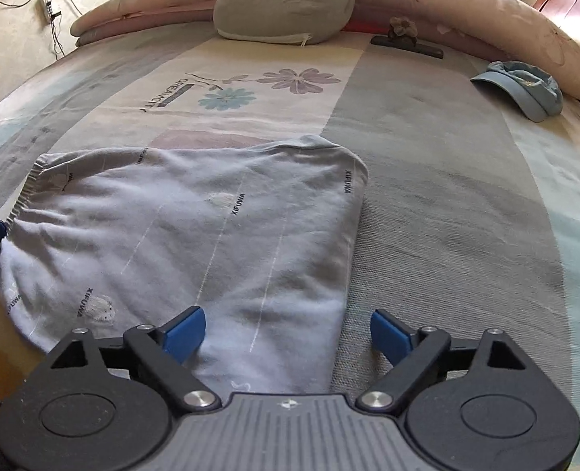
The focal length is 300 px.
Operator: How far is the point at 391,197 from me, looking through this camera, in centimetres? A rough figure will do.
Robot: 22 cm, roughly.
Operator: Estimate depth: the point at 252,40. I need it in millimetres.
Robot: It's roughly 515 mm from the lens.
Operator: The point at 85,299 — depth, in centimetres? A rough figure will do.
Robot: It's about 15 cm away.
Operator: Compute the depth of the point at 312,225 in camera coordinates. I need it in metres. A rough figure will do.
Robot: Somewhere near 0.19 m.
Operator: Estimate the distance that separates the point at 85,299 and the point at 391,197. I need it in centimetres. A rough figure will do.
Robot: Looks like 22 cm.
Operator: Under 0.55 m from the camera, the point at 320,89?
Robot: yes
